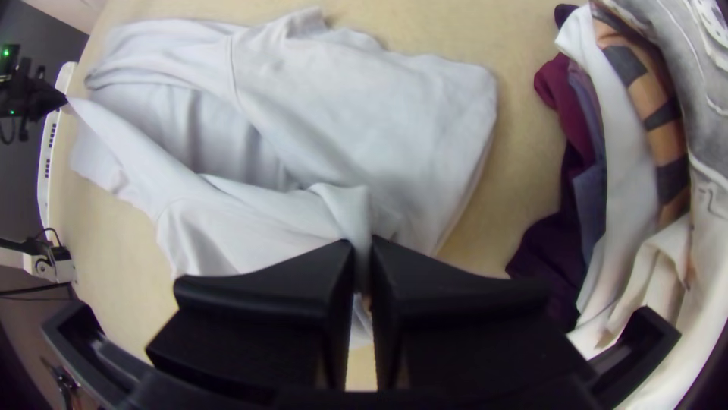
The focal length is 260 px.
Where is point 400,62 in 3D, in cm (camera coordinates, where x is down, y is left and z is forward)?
(-7.7, -2.4, 16.8)

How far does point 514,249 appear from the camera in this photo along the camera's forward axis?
0.158 metres

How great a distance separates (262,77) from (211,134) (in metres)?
0.062

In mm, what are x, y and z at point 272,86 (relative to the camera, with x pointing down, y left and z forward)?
(-62, 65, 170)

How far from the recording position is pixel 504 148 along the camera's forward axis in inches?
6.49

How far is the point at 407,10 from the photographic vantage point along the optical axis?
182mm

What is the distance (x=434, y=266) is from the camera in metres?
0.064

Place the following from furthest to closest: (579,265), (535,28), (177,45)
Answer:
(177,45)
(535,28)
(579,265)

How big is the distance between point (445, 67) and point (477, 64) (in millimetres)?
29

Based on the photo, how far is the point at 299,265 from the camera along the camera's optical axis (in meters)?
0.064

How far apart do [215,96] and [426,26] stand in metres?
0.179

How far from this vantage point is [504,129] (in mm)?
166

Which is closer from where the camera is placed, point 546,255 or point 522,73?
point 546,255

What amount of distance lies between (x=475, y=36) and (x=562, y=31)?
0.085 meters

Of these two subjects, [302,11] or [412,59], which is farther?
[302,11]

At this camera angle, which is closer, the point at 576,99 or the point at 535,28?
the point at 576,99

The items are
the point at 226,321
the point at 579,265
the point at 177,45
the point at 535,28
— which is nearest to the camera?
the point at 226,321

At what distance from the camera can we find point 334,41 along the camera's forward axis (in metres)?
0.177

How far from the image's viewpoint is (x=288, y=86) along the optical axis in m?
0.170

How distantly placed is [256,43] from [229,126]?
0.070 metres

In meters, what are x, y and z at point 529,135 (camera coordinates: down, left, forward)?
(-0.028, -0.121, 0.162)

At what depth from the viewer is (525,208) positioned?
15.9 cm

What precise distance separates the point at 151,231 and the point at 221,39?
0.687 ft
